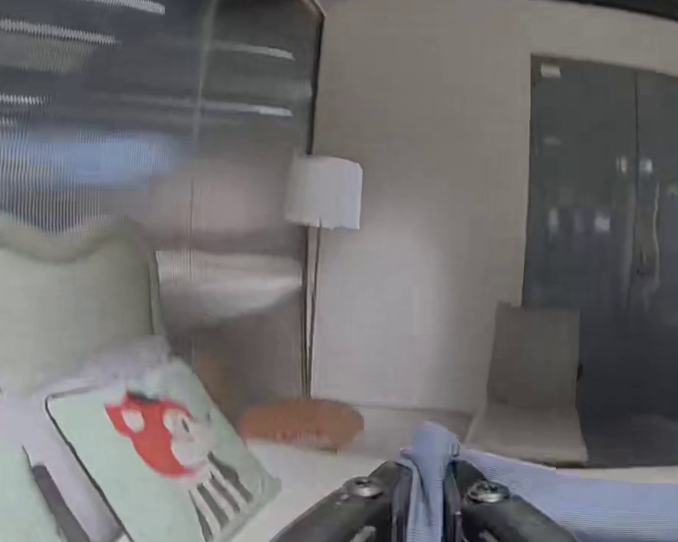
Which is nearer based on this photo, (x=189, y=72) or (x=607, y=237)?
(x=189, y=72)

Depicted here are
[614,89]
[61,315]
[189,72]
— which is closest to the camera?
[61,315]

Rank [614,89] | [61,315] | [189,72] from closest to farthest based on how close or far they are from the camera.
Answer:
[61,315] < [189,72] < [614,89]

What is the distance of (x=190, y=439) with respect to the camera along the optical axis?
0.84m

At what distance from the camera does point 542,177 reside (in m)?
2.33

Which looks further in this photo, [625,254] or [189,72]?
[625,254]

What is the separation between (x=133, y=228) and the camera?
1.25 metres

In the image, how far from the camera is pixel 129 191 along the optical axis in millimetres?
1293

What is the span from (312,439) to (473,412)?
1.42 meters

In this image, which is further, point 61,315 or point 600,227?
point 600,227

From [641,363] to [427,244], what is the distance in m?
1.62

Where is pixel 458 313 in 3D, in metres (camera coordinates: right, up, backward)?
(0.722, -0.259, -2.514)

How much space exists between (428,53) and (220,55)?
1.42 metres

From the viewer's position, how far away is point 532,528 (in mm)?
65

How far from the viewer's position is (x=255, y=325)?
7.136ft

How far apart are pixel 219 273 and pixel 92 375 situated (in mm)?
956

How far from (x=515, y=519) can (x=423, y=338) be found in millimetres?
2577

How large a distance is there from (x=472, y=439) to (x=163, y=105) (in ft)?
5.27

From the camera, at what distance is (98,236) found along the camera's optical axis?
1.10 m

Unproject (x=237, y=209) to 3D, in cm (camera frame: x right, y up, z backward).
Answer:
(-48.0, 28.7, -197.5)

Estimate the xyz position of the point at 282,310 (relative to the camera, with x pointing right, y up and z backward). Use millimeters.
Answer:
(-330, -221, -2440)

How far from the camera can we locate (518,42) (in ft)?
7.55

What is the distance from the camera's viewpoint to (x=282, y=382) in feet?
7.99
